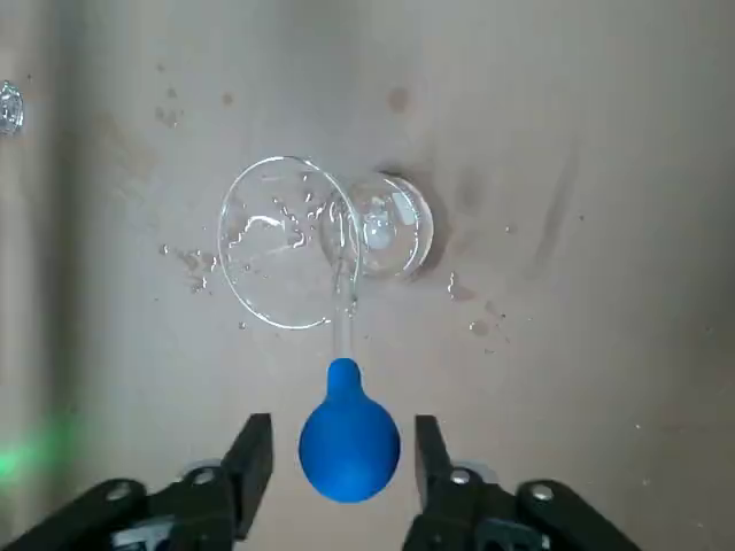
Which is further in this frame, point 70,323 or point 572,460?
point 70,323

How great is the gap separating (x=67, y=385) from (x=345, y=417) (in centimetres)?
57.0

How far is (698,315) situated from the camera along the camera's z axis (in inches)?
10.24

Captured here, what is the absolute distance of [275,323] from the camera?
1.309ft

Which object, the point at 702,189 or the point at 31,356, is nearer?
the point at 702,189

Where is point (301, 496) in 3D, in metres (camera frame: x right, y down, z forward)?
(-0.064, 0.208, 0.419)

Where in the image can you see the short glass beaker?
(287, 241)

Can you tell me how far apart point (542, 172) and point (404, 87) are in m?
0.113

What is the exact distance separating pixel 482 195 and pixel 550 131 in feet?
0.187

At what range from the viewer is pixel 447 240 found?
31.9 cm

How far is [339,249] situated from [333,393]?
0.695ft

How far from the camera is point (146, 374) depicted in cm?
48.9

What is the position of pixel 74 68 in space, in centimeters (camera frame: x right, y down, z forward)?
(-30.9, -22.0, 46.2)

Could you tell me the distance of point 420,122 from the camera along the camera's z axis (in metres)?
0.313

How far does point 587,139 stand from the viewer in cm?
27.1

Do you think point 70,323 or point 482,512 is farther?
point 70,323

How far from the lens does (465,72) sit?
11.61 inches

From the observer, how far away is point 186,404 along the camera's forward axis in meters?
0.468
